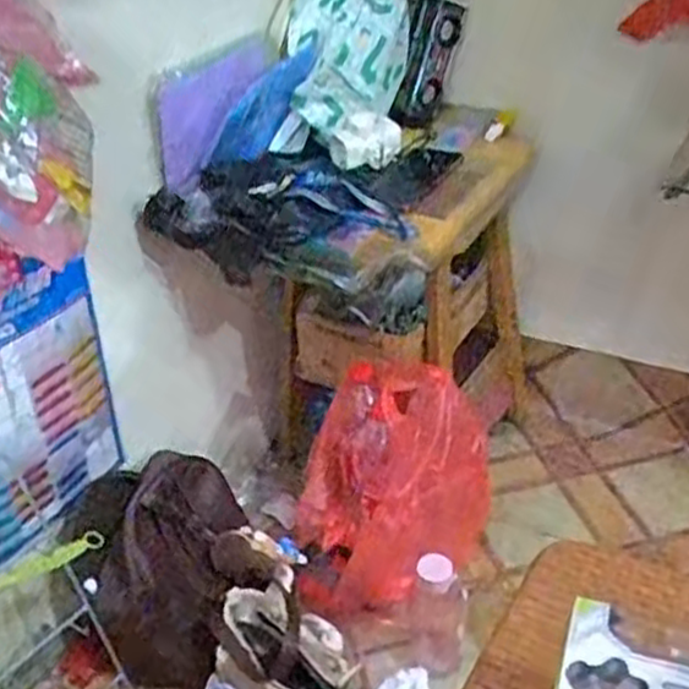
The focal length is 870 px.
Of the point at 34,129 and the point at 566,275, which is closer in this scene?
the point at 34,129

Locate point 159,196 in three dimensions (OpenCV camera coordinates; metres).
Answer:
(-0.232, -0.186, 1.087)

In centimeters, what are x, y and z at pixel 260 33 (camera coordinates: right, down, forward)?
(-11.2, -41.0, 115.2)

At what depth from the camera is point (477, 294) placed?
4.611 feet

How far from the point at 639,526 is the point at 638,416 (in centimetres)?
20.7

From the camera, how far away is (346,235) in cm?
105.4

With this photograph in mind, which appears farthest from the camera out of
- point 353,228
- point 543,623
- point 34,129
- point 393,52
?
point 393,52

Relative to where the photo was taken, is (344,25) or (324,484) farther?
(324,484)

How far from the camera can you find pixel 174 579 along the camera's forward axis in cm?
114.0

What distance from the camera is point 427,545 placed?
1209 millimetres

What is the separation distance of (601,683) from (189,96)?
2.775ft

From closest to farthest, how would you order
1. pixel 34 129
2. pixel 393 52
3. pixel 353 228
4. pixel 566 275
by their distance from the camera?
pixel 34 129 → pixel 353 228 → pixel 393 52 → pixel 566 275

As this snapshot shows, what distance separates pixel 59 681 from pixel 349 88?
0.863 meters

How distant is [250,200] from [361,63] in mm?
229

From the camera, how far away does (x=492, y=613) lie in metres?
1.213

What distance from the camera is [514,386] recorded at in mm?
1547

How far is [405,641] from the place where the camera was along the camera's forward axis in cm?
116.8

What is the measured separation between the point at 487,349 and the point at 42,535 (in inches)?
31.26

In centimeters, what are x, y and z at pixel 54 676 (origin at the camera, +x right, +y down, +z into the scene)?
(-38.2, 43.7, 112.8)

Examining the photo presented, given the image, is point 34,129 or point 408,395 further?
point 408,395

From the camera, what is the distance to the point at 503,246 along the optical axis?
1332 mm

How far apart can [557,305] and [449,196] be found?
0.313 metres

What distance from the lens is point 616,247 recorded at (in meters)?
1.300
